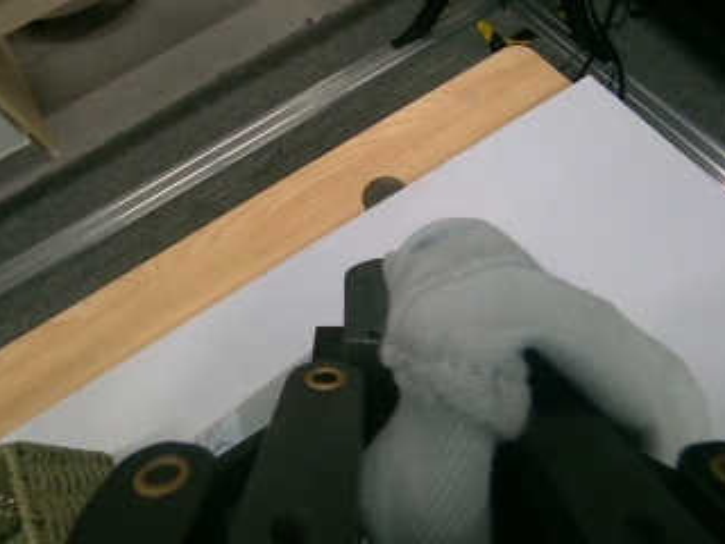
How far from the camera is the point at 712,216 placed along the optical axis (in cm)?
44.6

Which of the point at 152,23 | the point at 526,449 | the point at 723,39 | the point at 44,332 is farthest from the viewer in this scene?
the point at 152,23

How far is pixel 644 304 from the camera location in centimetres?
42.0

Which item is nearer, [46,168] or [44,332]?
[44,332]

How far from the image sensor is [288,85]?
4.491 ft

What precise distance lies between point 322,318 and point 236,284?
10.5 cm

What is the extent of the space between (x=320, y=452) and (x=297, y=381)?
0.017m

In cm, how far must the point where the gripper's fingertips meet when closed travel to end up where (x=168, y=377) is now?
38.1

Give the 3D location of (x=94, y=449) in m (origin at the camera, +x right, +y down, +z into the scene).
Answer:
(-0.234, 0.155, 0.419)

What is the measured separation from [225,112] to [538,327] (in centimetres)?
142.2

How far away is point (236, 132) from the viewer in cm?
130.8

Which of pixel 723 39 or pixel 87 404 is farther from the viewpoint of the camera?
pixel 723 39

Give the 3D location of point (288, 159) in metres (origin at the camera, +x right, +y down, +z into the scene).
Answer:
(-0.194, -0.293, 1.282)

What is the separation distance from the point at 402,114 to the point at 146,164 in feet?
3.260

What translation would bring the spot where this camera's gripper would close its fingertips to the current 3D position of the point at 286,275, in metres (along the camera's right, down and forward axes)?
(-0.079, -0.004, 0.351)

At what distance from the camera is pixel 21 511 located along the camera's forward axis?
290 mm

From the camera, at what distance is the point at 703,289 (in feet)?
1.380

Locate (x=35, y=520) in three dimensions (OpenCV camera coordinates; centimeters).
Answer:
(-19.9, 15.1, 29.1)

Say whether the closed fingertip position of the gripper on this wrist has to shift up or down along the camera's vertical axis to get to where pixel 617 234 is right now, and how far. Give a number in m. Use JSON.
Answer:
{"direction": "up", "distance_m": 0.041}

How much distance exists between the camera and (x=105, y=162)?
1337mm

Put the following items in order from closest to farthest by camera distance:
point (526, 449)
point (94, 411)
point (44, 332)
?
point (526, 449) < point (94, 411) < point (44, 332)

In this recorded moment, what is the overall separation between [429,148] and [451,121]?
0.043 m

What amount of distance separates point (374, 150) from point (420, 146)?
0.161 feet

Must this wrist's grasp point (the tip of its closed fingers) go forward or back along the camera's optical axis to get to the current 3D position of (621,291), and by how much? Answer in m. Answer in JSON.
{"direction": "forward", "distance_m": 0.313}

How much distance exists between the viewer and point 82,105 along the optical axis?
1.370 meters

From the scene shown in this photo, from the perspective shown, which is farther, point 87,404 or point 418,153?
point 418,153

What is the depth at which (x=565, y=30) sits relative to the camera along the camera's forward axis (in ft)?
4.474
